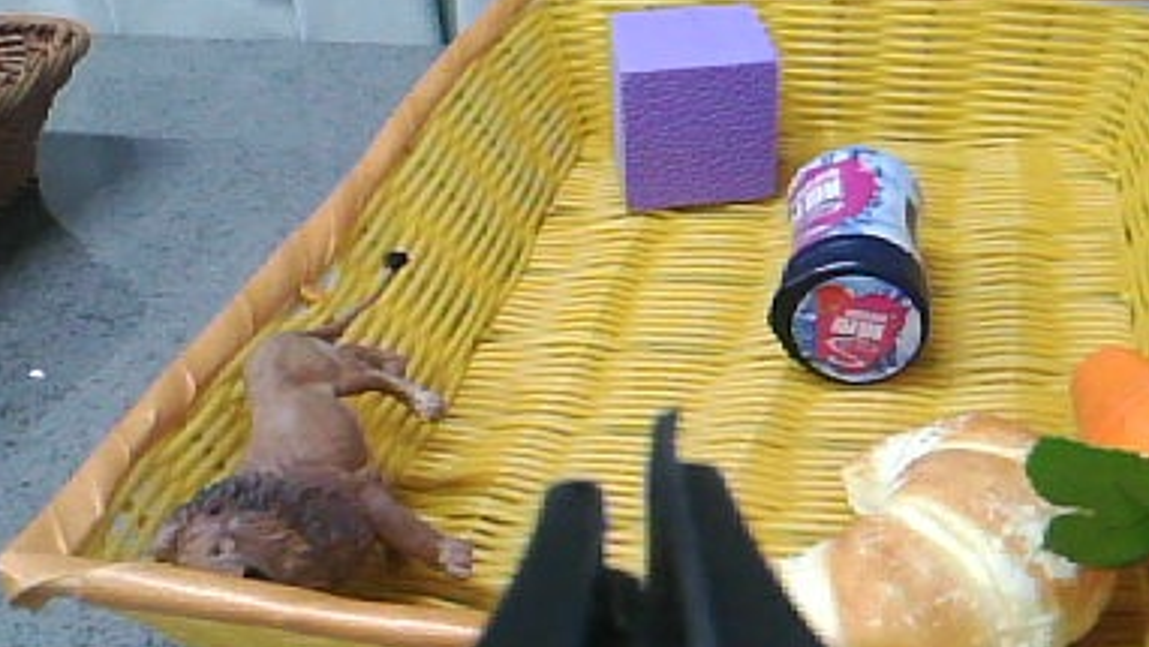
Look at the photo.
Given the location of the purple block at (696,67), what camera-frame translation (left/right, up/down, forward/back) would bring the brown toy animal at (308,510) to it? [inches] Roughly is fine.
right 4, up 5 and forward 7

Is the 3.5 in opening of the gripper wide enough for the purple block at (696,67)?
Yes

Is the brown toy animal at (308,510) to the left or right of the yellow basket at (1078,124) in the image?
left

